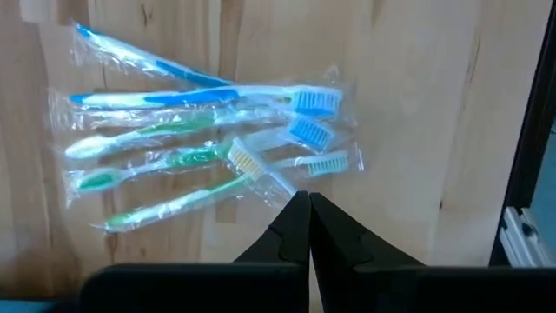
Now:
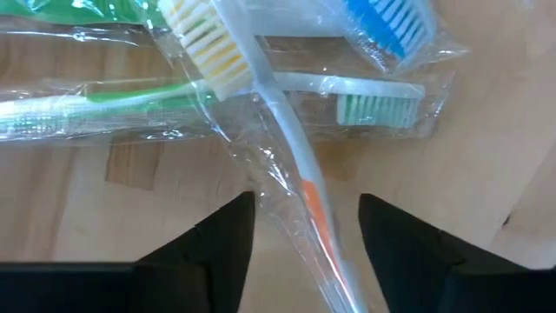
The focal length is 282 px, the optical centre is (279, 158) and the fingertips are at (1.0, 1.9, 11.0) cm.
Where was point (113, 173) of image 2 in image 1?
[218, 218]
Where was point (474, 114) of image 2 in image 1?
[385, 152]
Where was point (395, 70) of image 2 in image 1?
[322, 152]
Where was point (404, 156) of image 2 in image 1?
[355, 181]
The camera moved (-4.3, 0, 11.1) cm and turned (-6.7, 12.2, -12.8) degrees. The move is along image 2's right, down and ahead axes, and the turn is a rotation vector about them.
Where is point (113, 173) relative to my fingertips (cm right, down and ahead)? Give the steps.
Match in image 1: (218, 218)
Lens distortion: small
Corrected for the turn = (218, 218) rotated by (6.7, -12.2, 12.8) degrees = (144, 165)
Shift in x = 144 - 113 = 31 px
Pixels from centre = 144 - 279 = -135 px
Depth = (focal length * move right - pixels from centre * move ahead) / shift = (282 * (-4.3) - (-135) * 11.1) / 31 = (-1212.6 - (-1498.5)) / 31 = 285.9 / 31 = 9.2 cm
Right of the camera = (x - centre x) * depth / focal length = (113 - 279) * 9.2 / 282 = -5.4 cm
Down from the camera = (y - centre y) * depth / focal length = (173 - 158) * 9.2 / 282 = 0.5 cm
Offset = (right, down, depth) - fingertips = (-5.4, 0.5, 9.2) - (1.0, 1.9, 11.0) = (-6.4, -1.4, -1.8) cm
Would closing now pinch that exact spot? no
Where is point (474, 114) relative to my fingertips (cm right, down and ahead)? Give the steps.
Match in image 1: (385, 152)
Lens distortion: small
Corrected for the turn = (385, 152) rotated by (6.7, -12.2, 12.8) degrees = (324, 136)
Shift in x = 324 - 474 = -150 px
Pixels from centre = 324 - 279 = 45 px
Depth = (focal length * move right - pixels from centre * move ahead) / shift = (282 * (-4.3) - 45 * 11.1) / (-150) = (-1212.6 - 499.5) / (-150) = -1712.1 / (-150) = 11.4 cm
Right of the camera = (x - centre x) * depth / focal length = (474 - 279) * 11.4 / 282 = 7.9 cm
Down from the camera = (y - centre y) * depth / focal length = (114 - 158) * 11.4 / 282 = -1.8 cm
Offset = (right, down, depth) - fingertips = (7.9, -1.8, 11.4) - (1.0, 1.9, 11.0) = (6.9, -3.7, 0.4) cm
Would closing now pinch that exact spot? no
